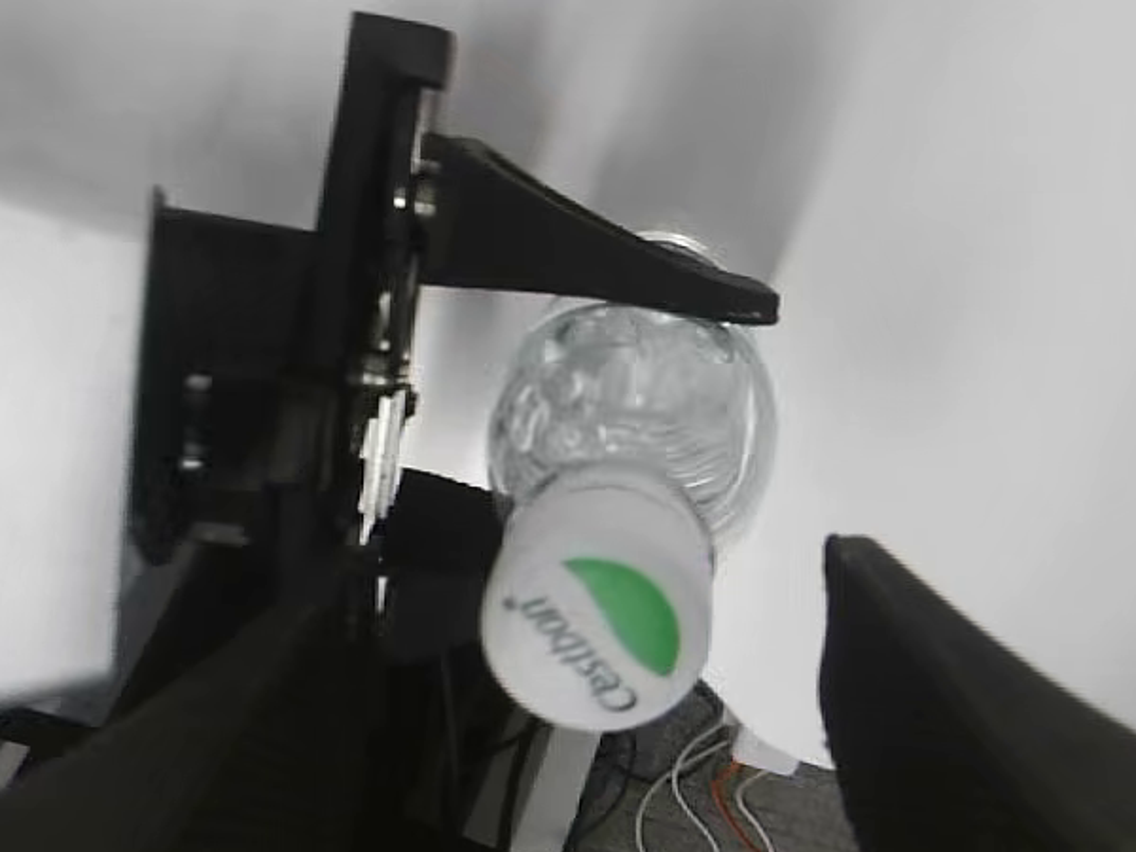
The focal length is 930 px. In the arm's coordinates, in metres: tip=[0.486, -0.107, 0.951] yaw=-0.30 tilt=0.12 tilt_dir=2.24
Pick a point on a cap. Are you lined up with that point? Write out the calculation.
Cap: pixel (597, 610)
Where the gripper would land: (601, 614)
Error right in the image: about 0.000 m
Error up in the image: about 0.001 m
Image right, in the arm's axes = (cos(yaw), sin(yaw)) = (cos(-0.30), sin(-0.30)) = (0.955, -0.296)
Image up, in the arm's axes = (-sin(yaw), cos(yaw)) = (0.296, 0.955)
Move = error right * image right + error up * image up = 0.000 * (0.955, -0.296) + 0.001 * (0.296, 0.955) = (0.000, 0.001) m
Goal = tip + move = (0.486, -0.107) + (0.000, 0.001) = (0.486, -0.106) m
Length of the move = sqrt(0.000^2 + 0.001^2) = 0.001 m
Lined up (within 0.02 m)? 0.001 < 0.02, so yes
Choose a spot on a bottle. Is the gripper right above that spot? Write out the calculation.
Bottle: pixel (637, 408)
Where the gripper would land: (601, 614)
Error right in the image: about 0.002 m
Error up in the image: about 0.006 m
Image right, in the arm's axes = (cos(yaw), sin(yaw)) = (cos(-0.30), sin(-0.30)) = (0.955, -0.296)
Image up, in the arm's axes = (-sin(yaw), cos(yaw)) = (0.296, 0.955)
Move = error right * image right + error up * image up = 0.002 * (0.955, -0.296) + 0.006 * (0.296, 0.955) = (0.004, 0.005) m
Goal = tip + move = (0.486, -0.107) + (0.004, 0.005) = (0.490, -0.102) m
Length of the move = sqrt(0.004^2 + 0.005^2) = 0.006 m
Lined up (within 0.02 m)? 0.006 < 0.02, so yes
